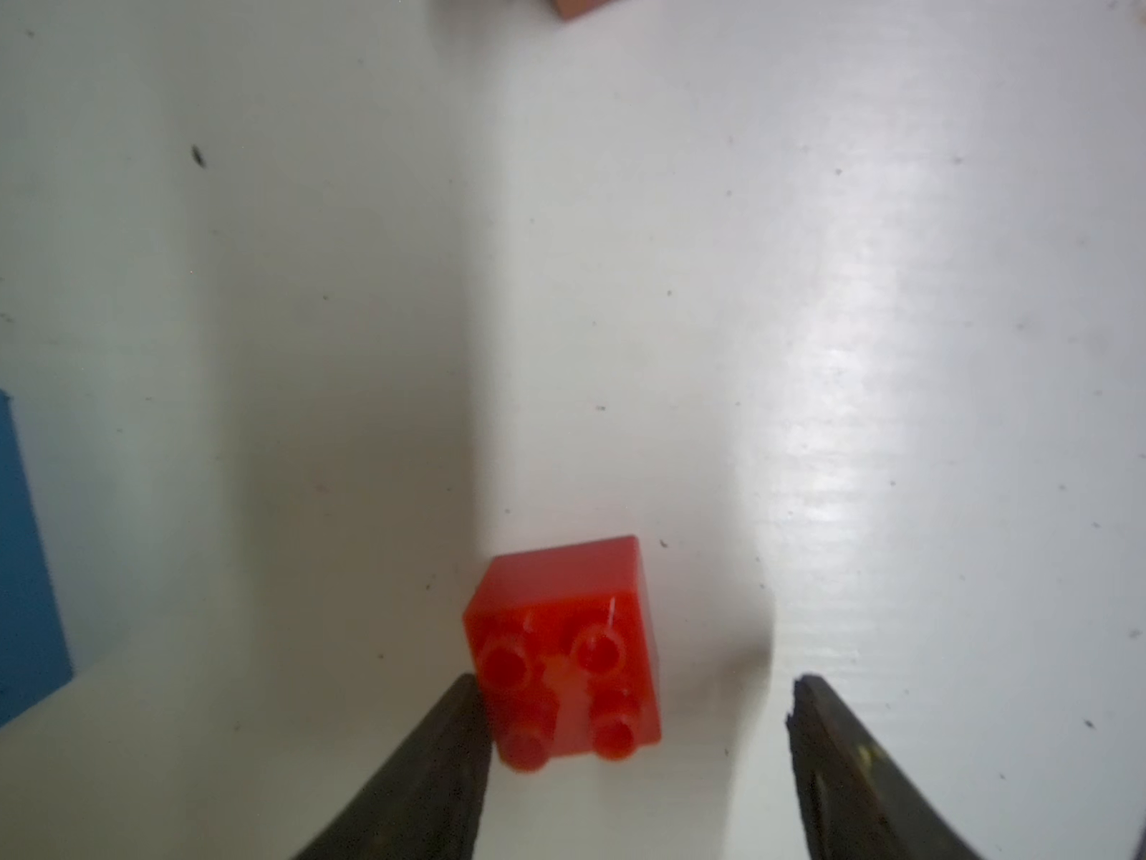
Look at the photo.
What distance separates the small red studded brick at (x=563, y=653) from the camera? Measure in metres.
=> 0.084 metres
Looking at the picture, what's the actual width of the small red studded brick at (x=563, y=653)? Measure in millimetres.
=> 31 millimetres
